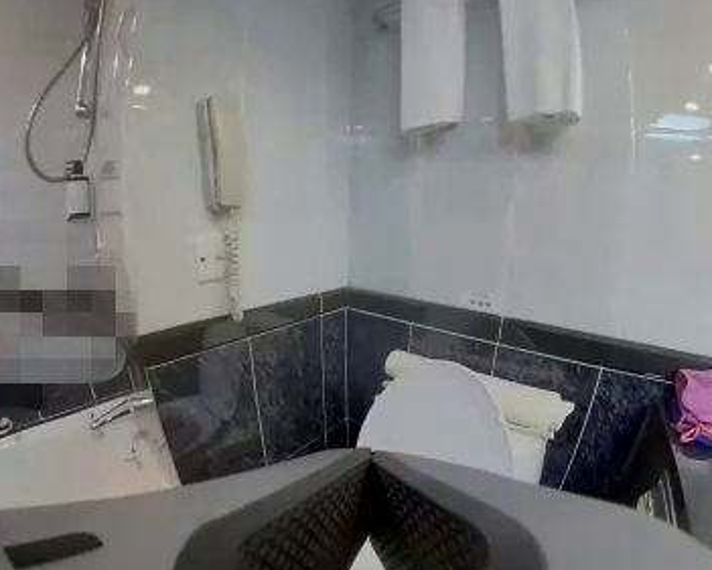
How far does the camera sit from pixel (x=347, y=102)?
approx. 80.2 centimetres
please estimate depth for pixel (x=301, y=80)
approx. 67.5 centimetres
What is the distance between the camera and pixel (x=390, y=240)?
approx. 80.0 centimetres
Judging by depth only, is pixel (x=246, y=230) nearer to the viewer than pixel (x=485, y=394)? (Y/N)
N
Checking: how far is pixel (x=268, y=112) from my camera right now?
approx. 63.0 centimetres
